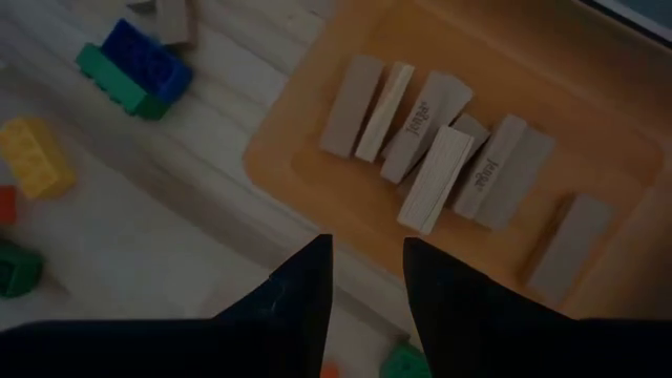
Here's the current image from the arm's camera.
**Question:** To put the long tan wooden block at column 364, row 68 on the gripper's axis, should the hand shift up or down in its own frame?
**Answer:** up

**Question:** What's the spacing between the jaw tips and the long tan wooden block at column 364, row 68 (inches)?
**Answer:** 6.9

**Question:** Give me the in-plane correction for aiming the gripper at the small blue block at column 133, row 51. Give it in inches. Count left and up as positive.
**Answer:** 6.7, 2.5

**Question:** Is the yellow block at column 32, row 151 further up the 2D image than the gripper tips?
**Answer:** yes

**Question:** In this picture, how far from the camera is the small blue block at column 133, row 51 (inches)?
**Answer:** 10.3

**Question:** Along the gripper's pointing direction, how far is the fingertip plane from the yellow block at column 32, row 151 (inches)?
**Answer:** 6.8

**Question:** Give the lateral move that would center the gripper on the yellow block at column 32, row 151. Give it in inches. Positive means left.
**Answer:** 10.3

